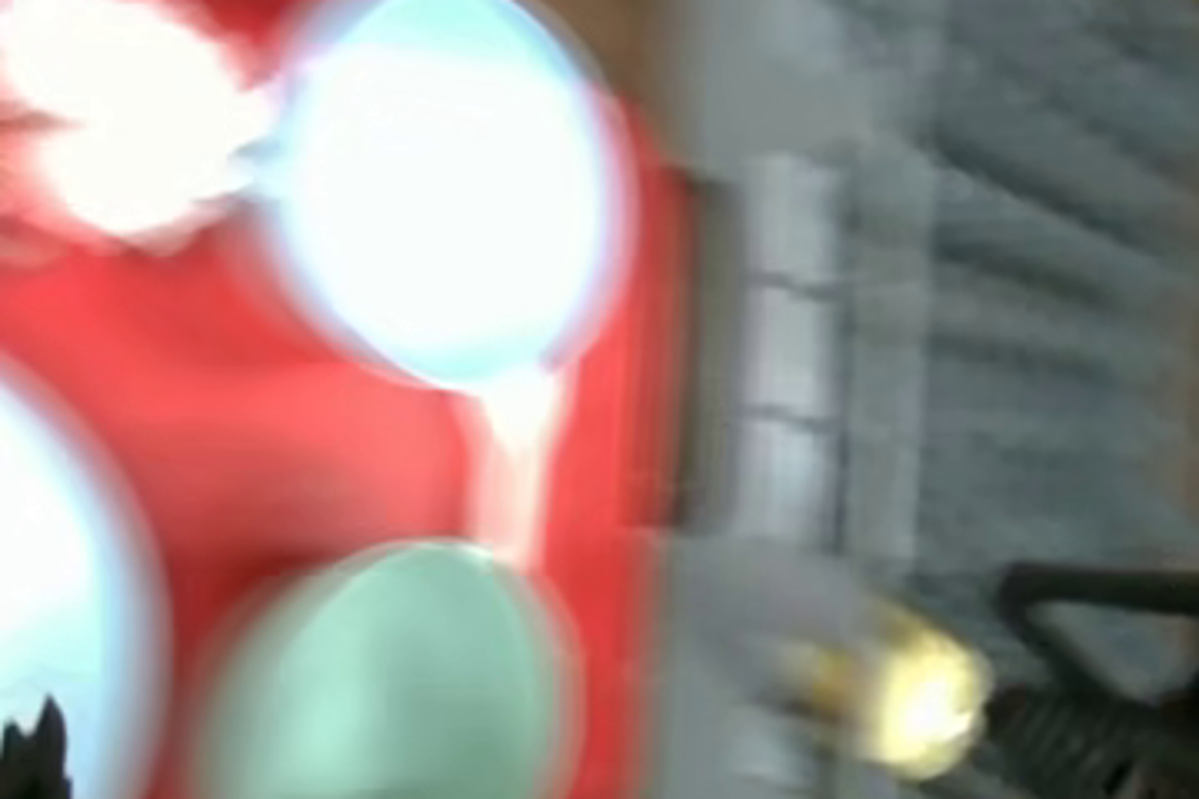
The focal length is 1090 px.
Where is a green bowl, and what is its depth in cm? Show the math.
Position in the image: (381, 734)
Endpoints: (194, 754), (564, 754)
Apparent size = 564 - 194 = 370 px
Physical size ≈ 11.3 cm
Depth = focal length · physical size / apparent size = 1090 · 11.3 / 370 = 33.3 cm
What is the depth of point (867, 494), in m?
0.406
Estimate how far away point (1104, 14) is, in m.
0.652
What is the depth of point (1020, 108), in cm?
62.0
